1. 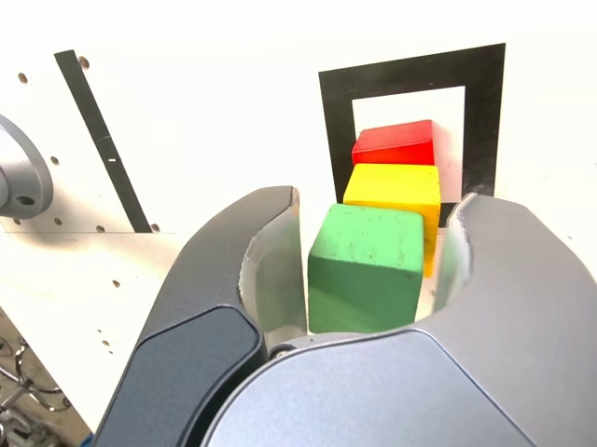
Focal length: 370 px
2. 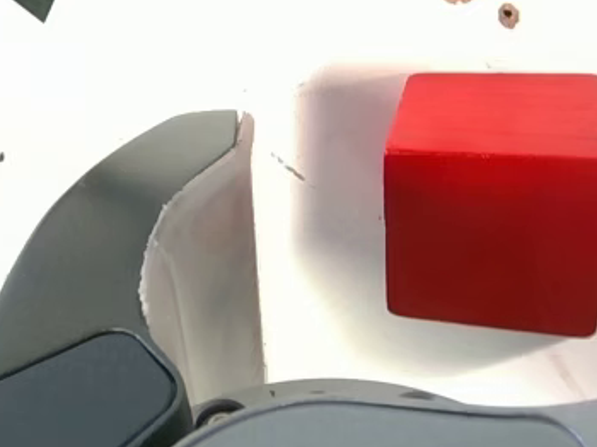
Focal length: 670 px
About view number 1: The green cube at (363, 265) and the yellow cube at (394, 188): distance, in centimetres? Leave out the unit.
5.5

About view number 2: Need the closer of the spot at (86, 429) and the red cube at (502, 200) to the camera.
spot at (86, 429)

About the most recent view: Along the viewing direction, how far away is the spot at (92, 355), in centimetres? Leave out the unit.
7.0

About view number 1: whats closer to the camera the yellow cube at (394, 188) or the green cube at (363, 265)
green cube

